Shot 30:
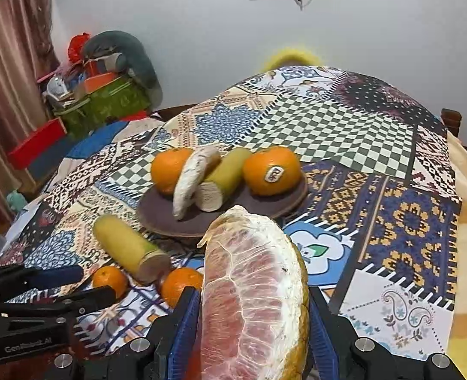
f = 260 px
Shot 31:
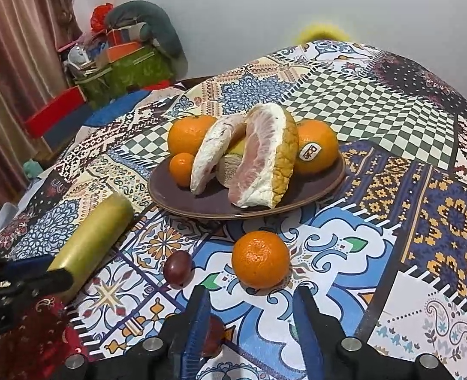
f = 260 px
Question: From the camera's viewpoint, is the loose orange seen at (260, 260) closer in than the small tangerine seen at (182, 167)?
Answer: Yes.

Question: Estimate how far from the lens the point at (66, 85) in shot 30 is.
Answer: Approx. 150.0 cm.

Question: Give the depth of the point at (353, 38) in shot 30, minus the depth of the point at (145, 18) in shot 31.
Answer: -23.8 cm.

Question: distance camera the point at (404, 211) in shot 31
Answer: Approx. 18.4 cm.

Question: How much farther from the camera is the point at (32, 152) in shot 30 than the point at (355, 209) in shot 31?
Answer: 69.9 cm.

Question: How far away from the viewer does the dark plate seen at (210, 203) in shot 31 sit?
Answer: Approx. 23.0 cm.

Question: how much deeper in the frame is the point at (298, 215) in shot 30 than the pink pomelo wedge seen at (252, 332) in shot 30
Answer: Approx. 15.7 cm.

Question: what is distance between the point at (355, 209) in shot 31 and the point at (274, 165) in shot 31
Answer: Approx. 7.2 cm.

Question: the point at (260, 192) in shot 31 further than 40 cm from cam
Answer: No.

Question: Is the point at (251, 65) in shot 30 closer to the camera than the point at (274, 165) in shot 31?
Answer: No.

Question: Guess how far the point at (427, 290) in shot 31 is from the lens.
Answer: Approx. 12.9 cm.

